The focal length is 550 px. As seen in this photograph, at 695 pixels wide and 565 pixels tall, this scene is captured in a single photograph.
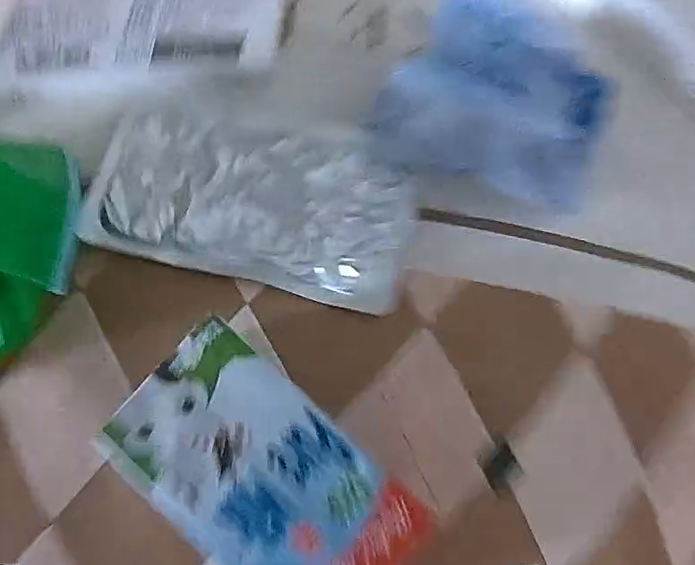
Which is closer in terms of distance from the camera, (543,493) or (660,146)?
(543,493)

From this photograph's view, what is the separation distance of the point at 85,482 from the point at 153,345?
0.055 m

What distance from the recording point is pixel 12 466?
0.165 metres

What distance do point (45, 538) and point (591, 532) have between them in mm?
202

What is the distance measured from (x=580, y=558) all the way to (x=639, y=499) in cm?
3.4

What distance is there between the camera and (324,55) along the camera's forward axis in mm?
247

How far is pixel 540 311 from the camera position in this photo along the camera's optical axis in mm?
202

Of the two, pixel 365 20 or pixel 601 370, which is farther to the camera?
pixel 365 20

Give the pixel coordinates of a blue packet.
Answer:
[497, 91]

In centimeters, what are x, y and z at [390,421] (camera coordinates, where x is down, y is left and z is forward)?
(4.7, -1.5, 18.3)

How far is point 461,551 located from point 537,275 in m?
0.108

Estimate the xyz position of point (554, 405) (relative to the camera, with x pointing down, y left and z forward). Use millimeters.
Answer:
(41, -77, 189)

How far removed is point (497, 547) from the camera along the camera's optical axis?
0.171 metres

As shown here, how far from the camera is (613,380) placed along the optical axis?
195 millimetres

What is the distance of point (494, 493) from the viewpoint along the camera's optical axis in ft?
0.581

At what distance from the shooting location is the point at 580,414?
189 mm

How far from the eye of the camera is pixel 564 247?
217mm
